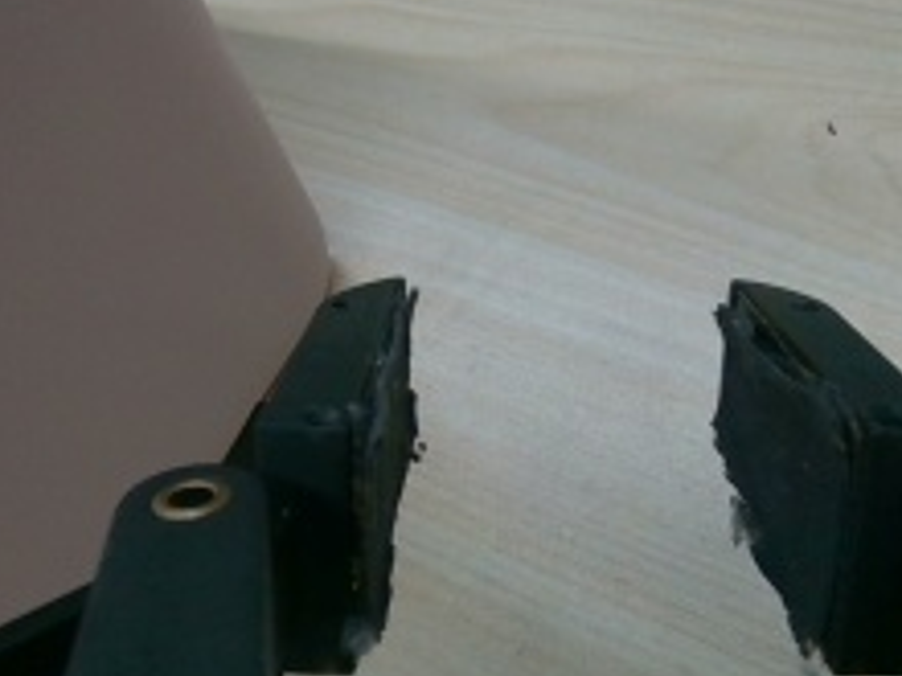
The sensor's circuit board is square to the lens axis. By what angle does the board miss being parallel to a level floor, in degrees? 34
